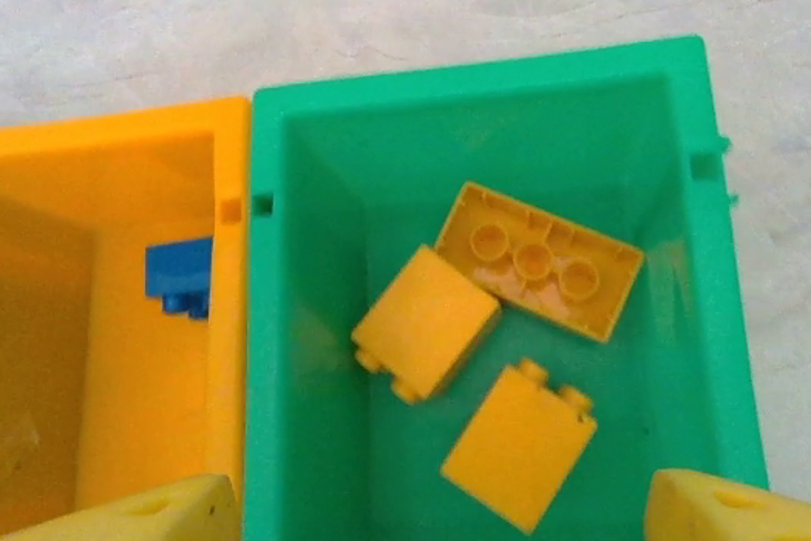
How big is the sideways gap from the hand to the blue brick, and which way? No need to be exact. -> left: 90 mm
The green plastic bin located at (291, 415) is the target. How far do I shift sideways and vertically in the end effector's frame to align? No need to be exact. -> left: 37 mm, down: 28 mm
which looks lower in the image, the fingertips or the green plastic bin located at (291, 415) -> the fingertips
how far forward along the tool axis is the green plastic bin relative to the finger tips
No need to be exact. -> around 56 mm
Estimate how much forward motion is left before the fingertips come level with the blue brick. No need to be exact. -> around 122 mm
